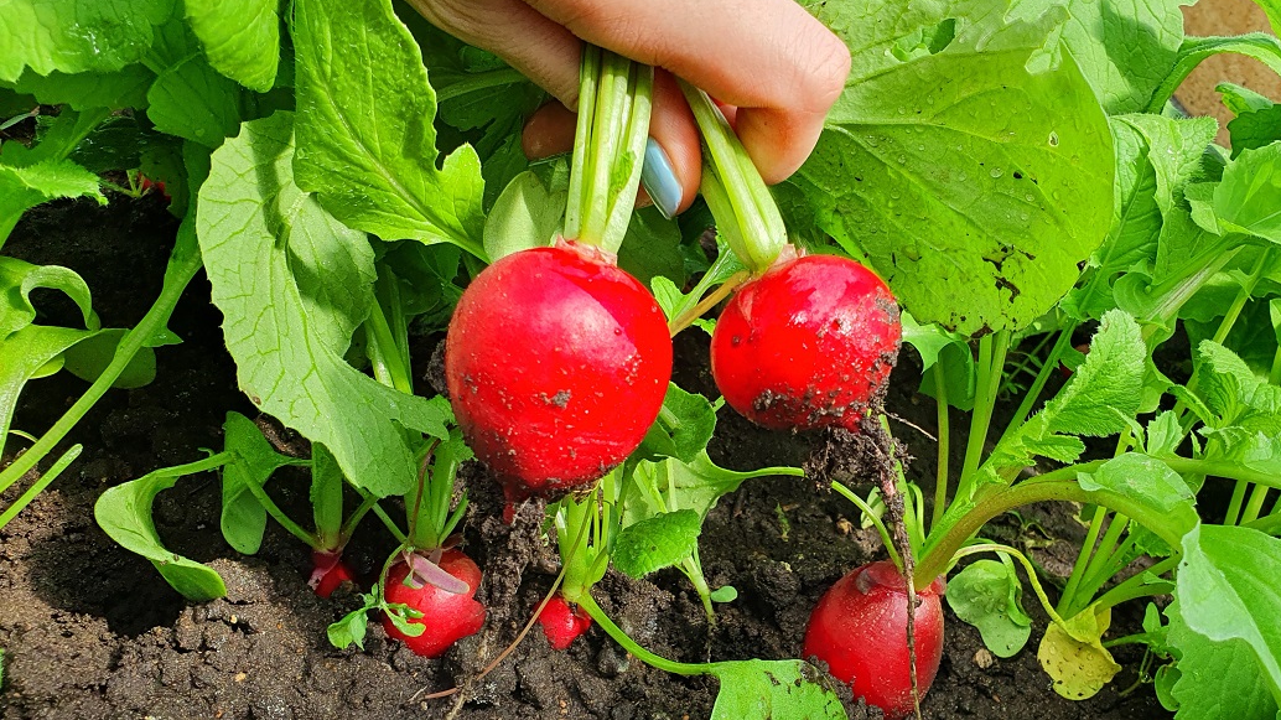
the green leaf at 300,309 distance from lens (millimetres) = 285
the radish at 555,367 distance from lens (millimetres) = 256
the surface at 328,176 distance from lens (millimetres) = 274
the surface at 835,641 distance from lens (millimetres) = 333
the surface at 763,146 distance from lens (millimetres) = 283
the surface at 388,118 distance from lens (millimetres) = 267
